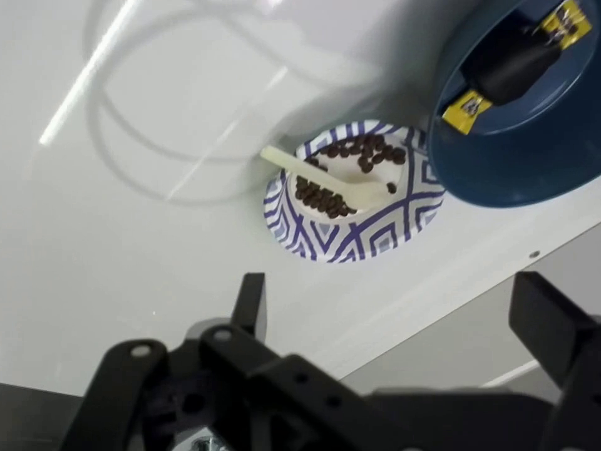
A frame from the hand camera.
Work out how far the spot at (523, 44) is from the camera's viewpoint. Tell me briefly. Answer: Looks like 26.4 cm.
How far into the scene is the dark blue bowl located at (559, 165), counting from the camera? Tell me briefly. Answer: It's roughly 34.3 cm from the lens.
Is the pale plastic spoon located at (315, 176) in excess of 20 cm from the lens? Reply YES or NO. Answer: YES
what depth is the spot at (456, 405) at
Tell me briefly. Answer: About 9.2 cm from the camera.
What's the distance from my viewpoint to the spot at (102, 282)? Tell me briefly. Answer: 43.3 cm, roughly.
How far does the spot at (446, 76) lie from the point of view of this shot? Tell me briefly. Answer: About 27.9 cm from the camera.
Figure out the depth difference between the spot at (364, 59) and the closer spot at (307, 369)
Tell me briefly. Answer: That's about 22.4 cm.
